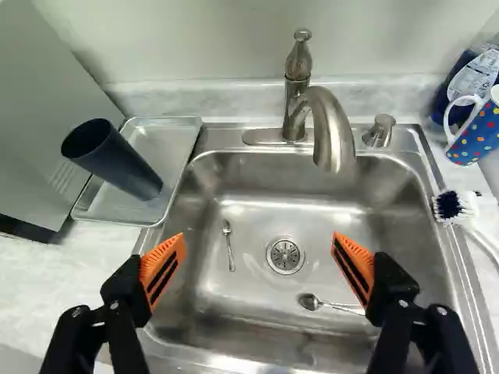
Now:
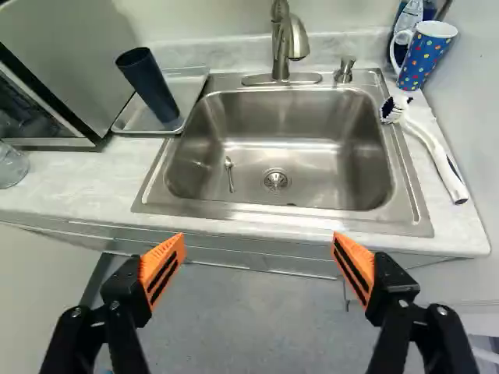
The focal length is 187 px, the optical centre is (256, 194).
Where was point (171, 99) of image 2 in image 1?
[151, 174]
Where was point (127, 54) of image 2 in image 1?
[80, 130]
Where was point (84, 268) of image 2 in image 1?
hidden
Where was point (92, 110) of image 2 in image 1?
[39, 201]
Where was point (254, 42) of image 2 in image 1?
[259, 90]
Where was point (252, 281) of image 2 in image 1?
hidden
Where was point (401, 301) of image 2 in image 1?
on the gripper
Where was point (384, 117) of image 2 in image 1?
[443, 216]
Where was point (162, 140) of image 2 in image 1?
[139, 230]
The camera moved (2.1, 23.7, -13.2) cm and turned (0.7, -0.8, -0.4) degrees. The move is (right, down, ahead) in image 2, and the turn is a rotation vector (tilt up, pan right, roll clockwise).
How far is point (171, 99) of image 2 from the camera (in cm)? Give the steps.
Match in image 1: (151, 174)
Lens distortion: small
Corrected for the turn = (151, 174) rotated by (-0.7, 0.8, 0.4) degrees = (155, 176)
Shift in y = 176 - 99 = 77 px
Pixels from centre = 176 - 194 = -18 px
Depth = (focal length * move down - pixels from centre * move ahead) / shift = (187 * 23.7 - (-18) * (-13.2)) / 77 = (4431.9 - 237.6) / 77 = 4194.3 / 77 = 54.5 cm
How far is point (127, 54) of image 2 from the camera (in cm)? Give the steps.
Match in image 1: (80, 130)
Lens distortion: small
Corrected for the turn = (80, 130) rotated by (-0.7, 0.8, 0.4) degrees = (86, 132)
Shift in y = 132 - 54 = 78 px
Pixels from centre = 132 - 194 = -62 px
Depth = (focal length * move down - pixels from centre * move ahead) / shift = (187 * 23.7 - (-62) * (-13.2)) / 78 = (4431.9 - 818.4) / 78 = 3613.5 / 78 = 46.3 cm
